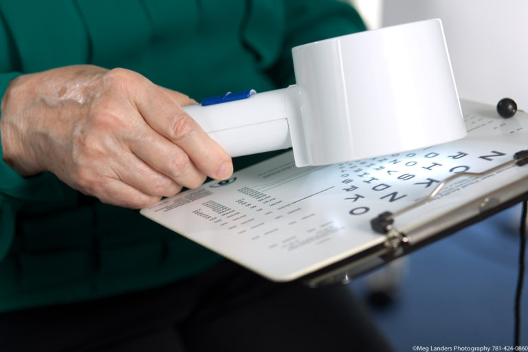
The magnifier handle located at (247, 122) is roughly 0.042 m across.
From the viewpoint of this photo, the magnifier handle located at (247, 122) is 0.583 m away.
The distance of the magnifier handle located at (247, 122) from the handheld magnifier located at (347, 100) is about 0.087 m.
